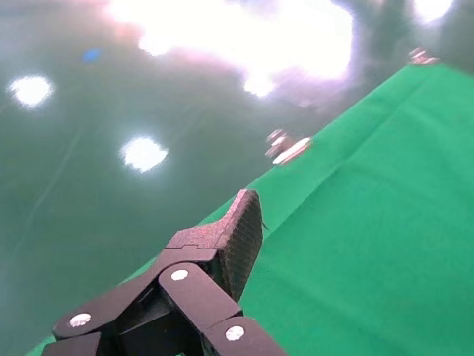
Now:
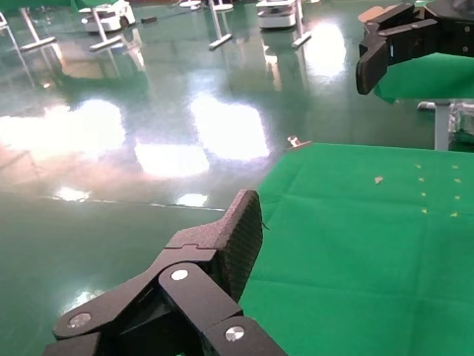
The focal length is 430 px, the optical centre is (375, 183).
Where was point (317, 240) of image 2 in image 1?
[429, 158]
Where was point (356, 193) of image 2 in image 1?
[473, 127]
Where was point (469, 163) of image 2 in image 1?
out of view
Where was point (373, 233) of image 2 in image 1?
out of view
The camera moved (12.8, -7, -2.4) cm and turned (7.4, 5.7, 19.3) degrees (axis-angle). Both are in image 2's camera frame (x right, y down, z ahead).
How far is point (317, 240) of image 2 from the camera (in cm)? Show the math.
In image 1: (429, 158)
Lens distortion: small
With the camera's turn undone = (429, 158) rotated by (-7.4, -5.7, -19.3) degrees = (385, 203)
Shift in x = 385 - 317 = 68 px
Pixels from centre = 385 - 375 = 10 px
Depth = (focal length * move right - pixels from centre * move ahead) / shift = (430 * 12.8 - 10 * (-2.4)) / 68 = (5504 - (-24)) / 68 = 5528 / 68 = 81.3 cm
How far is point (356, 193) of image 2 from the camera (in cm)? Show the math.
In image 1: (473, 127)
Lens distortion: small
With the camera's turn undone = (473, 127) rotated by (-7.4, -5.7, -19.3) degrees = (415, 161)
Shift in x = 415 - 356 = 59 px
Pixels from centre = 415 - 375 = 40 px
Depth = (focal length * move right - pixels from centre * move ahead) / shift = (430 * 12.8 - 40 * (-2.4)) / 59 = (5504 - (-96)) / 59 = 5600 / 59 = 94.9 cm
